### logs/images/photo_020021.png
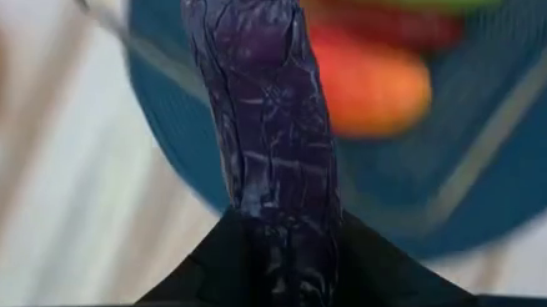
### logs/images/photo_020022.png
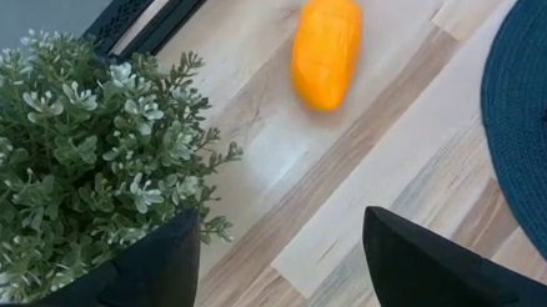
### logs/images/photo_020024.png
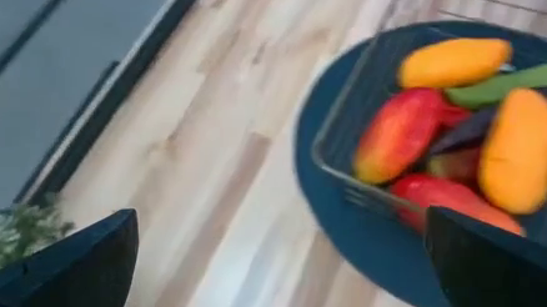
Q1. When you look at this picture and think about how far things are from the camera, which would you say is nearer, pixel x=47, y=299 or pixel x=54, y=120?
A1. pixel x=47, y=299

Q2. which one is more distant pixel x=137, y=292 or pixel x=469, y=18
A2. pixel x=469, y=18

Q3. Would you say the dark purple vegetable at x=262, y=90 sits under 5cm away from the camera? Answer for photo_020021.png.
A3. Nope.

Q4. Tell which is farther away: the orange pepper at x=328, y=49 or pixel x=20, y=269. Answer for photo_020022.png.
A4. orange pepper at x=328, y=49

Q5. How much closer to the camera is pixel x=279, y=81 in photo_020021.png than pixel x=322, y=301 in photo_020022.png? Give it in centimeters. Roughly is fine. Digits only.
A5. 27

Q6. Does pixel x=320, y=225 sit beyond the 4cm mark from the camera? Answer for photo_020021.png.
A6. Yep.

